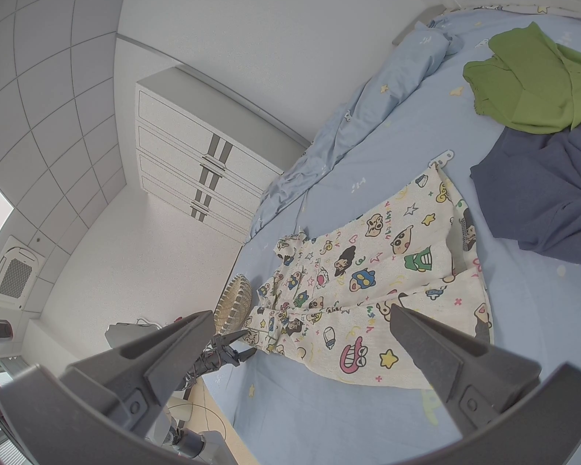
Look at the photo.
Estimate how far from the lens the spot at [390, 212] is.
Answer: Approximately 324 millimeters.
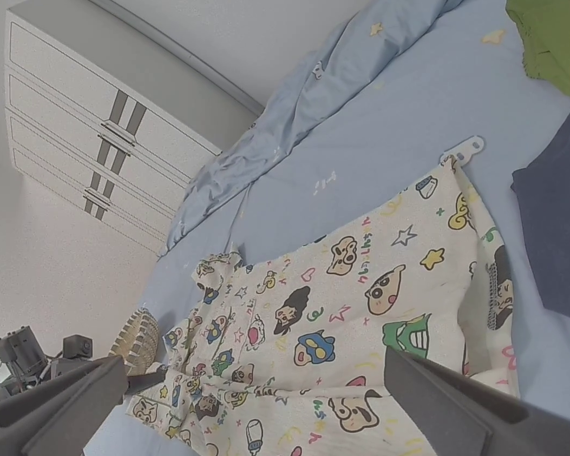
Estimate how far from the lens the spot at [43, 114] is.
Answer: Approximately 1340 millimeters.
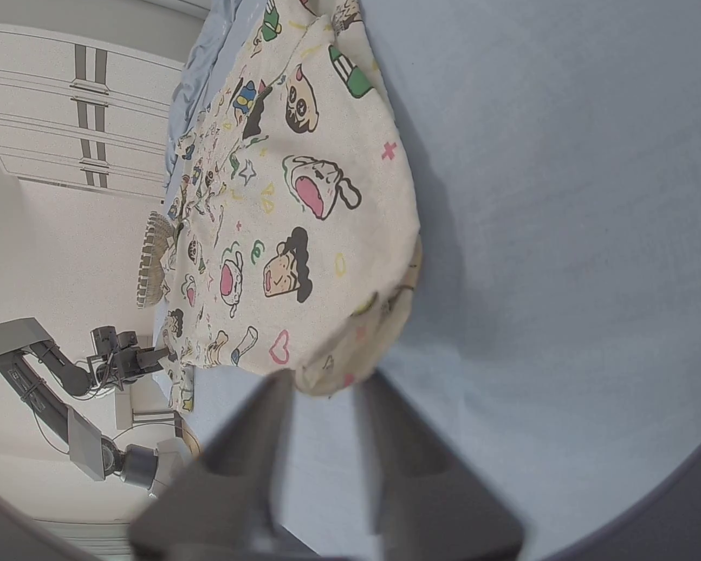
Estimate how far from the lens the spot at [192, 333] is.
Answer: Approximately 352 millimeters.
